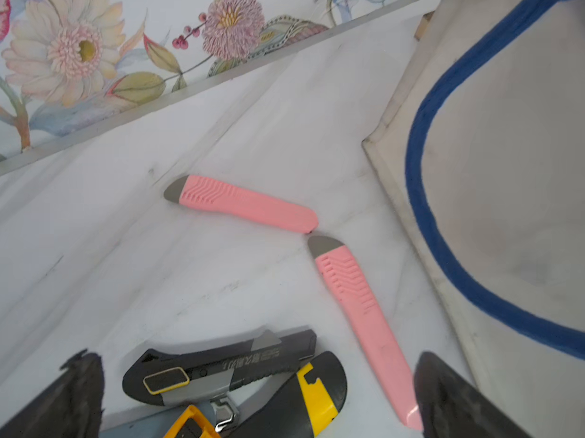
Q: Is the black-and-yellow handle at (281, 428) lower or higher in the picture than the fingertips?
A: Lower.
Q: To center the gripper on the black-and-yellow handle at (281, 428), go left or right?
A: right
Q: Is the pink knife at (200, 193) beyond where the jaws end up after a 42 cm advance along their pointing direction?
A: No.
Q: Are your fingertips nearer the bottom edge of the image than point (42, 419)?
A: No.
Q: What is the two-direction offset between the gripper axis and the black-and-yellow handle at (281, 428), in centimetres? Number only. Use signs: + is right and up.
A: 1.6, -16.6
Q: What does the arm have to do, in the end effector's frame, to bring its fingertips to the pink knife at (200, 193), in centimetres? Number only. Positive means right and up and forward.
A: -6.1, -5.8, 22.6
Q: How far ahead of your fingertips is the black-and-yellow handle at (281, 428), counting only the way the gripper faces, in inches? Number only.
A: 2.9
